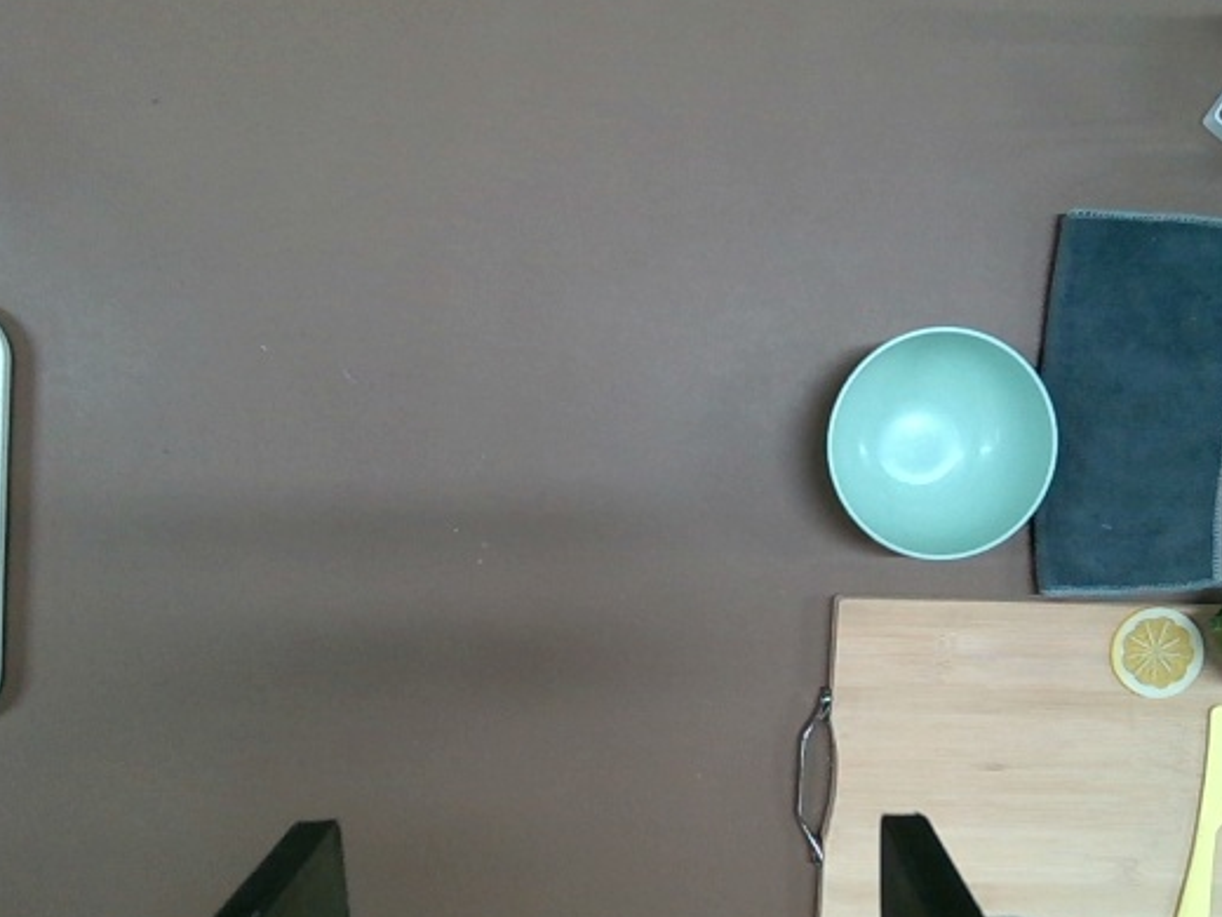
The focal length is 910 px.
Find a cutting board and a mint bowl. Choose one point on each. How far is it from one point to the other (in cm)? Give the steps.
Cutting board: at (1009, 767), depth ≈ 57.7 cm
Mint bowl: at (941, 445), depth ≈ 56.1 cm
Difference across the image ≈ 21.0 cm
Depth difference = 57.7 - 56.1 = 1.6 cm
Distance = sqrt(difference across the image^2 + depth difference^2) = sqrt(21.0^2 + 1.6^2) = 21.1 cm
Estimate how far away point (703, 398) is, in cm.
56.7
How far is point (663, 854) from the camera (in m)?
0.590
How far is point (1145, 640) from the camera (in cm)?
57.0
